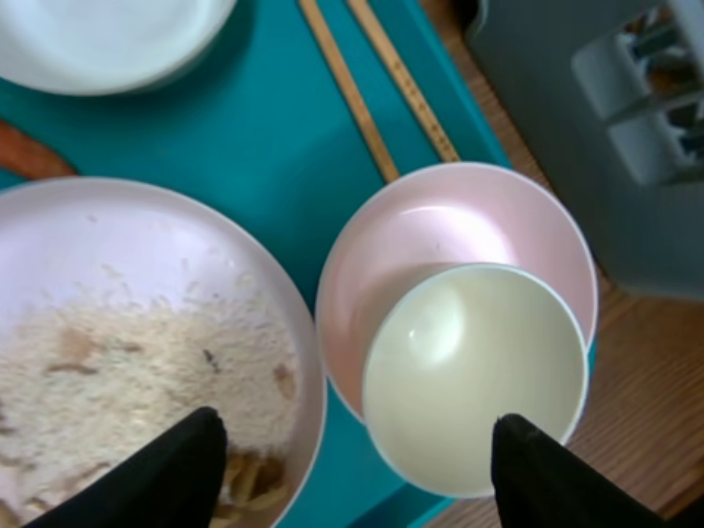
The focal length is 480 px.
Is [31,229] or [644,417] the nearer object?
[31,229]

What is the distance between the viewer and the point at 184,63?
0.179 metres

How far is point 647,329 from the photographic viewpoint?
0.260m

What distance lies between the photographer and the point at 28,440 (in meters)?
0.208

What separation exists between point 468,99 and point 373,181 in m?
0.057

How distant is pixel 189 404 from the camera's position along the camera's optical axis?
21.7 cm

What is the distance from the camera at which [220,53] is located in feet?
0.697

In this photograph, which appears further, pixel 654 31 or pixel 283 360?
pixel 283 360

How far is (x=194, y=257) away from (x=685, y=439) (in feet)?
0.948

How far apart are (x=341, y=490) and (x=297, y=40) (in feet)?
0.722

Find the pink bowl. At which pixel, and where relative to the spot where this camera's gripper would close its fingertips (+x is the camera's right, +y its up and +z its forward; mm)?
(433, 233), offset (37, 48, 126)

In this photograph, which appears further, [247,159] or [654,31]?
[247,159]

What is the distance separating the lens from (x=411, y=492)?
0.812 feet

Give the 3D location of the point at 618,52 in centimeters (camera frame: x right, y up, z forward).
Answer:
(9.5, 7.6, 16.7)

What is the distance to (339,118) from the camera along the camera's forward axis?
22.2cm

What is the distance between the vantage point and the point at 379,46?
0.218 meters

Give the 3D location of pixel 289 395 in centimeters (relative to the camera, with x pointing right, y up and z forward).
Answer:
(-3.0, -6.2, 22.7)

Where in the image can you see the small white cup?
[468, 365]

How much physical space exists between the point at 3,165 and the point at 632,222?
269 millimetres
